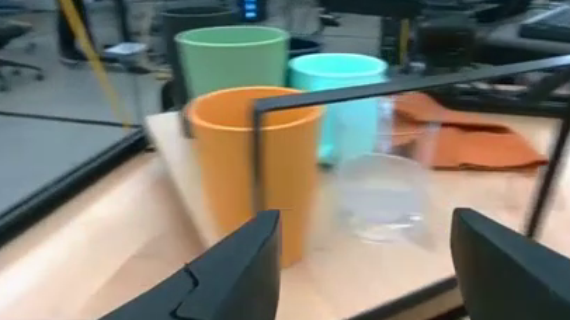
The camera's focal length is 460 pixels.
**Question:** Tell which is farther away: the spot at pixel (x=68, y=56) or the spot at pixel (x=139, y=142).
**Answer:** spot at pixel (x=68, y=56)

**Question:** How much is the distance from the spot at pixel (x=313, y=49) to the spot at pixel (x=482, y=291) in cm?
**Answer:** 43.5

**Question:** Is it the spot at pixel (x=440, y=146) or the spot at pixel (x=511, y=212) that's closer to the camera?
**Answer:** spot at pixel (x=511, y=212)

